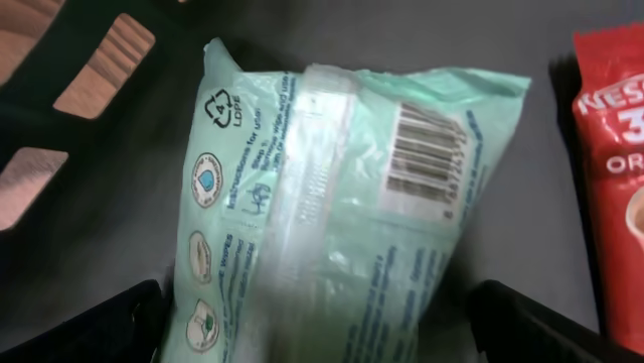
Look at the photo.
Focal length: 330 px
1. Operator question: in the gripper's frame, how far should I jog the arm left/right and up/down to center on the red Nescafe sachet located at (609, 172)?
right by 0.079 meters and up by 0.036 meters
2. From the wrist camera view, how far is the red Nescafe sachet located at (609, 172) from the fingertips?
0.087 meters
